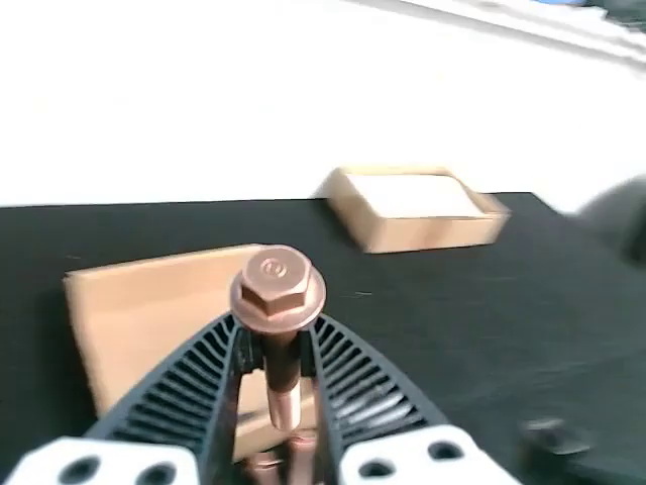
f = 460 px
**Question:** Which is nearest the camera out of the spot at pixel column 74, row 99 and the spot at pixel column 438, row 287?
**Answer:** the spot at pixel column 74, row 99

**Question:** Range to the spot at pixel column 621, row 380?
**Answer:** about 485 millimetres

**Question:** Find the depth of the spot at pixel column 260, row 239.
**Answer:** about 488 millimetres

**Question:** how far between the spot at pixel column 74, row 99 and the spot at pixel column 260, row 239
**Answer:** about 213 millimetres

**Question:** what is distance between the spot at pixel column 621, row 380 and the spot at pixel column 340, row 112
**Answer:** about 413 millimetres

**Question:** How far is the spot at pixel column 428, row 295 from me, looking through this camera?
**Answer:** about 506 millimetres

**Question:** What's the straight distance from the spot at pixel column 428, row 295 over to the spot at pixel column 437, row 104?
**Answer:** about 234 millimetres

